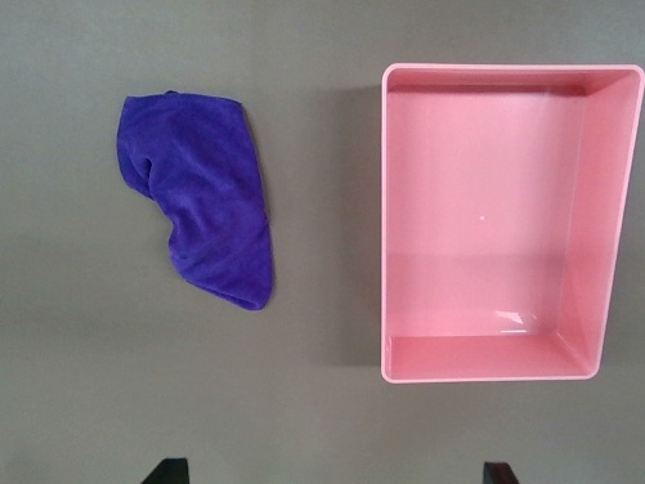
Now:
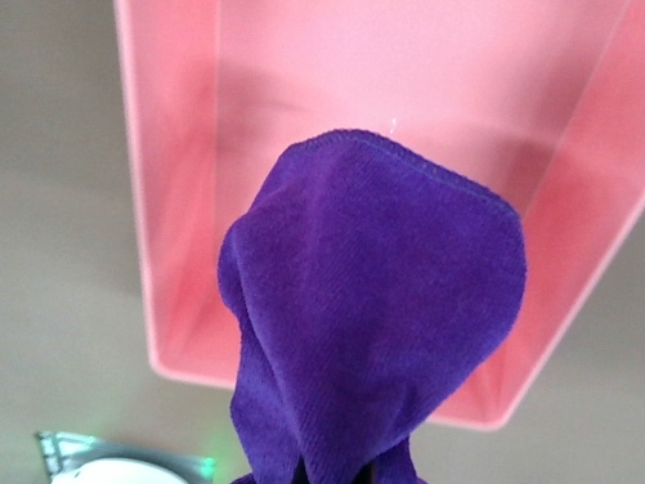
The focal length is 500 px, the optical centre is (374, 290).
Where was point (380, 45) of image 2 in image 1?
[469, 181]
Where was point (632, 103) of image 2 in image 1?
[602, 172]
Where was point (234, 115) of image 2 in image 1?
[398, 233]
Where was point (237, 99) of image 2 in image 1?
[400, 225]
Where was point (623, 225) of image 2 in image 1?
[619, 222]
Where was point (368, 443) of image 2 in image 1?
moved
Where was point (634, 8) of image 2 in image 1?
[587, 136]
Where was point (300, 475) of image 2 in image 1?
on the gripper
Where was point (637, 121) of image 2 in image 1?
[607, 178]
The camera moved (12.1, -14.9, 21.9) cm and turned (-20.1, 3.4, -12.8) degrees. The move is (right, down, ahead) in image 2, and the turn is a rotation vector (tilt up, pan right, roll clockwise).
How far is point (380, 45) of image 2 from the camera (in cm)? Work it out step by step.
In image 1: (469, 181)
Lens distortion: small
With the camera's turn undone = (469, 181) rotated by (20.1, -3.4, 12.8) degrees = (496, 3)
Disparity in x = 496 − 380 = 116 px
Pixels from centre = 496 − 374 = 122 px
Depth = (focal length × move right − pixels from centre × move ahead) ÷ disparity = (500 × 12.1 − 122 × 21.9) ÷ 116 = (6050 − 2671.8) ÷ 116 = 3378.2 ÷ 116 = 29.1 cm
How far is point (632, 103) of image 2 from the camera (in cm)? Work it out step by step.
In image 1: (602, 172)
Lens distortion: small
With the camera's turn undone = (602, 172) rotated by (20.1, -3.4, 12.8) degrees = (639, 30)
Disparity in y = 30 − 103 = -73 px
Pixels from centre = 30 − 290 = -260 px
Depth = (focal length × move down − pixels from centre × move ahead) ÷ disparity = (500 × (-14.9) − (-260) × 21.9) ÷ (-73) = (-7450 − (-5694)) ÷ (-73) = -1756 ÷ (-73) = 24.1 cm
